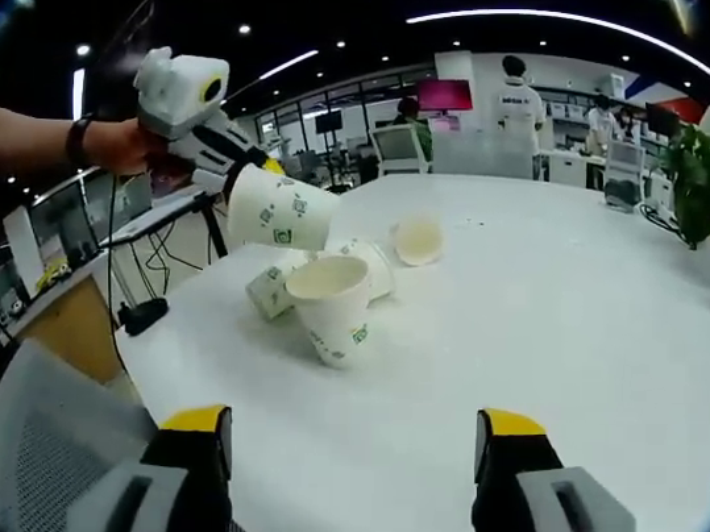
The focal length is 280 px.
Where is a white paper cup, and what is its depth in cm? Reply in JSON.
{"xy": [275, 210], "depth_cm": 20.9}
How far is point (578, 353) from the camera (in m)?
0.206
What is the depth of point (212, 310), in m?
0.405
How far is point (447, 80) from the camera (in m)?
2.260
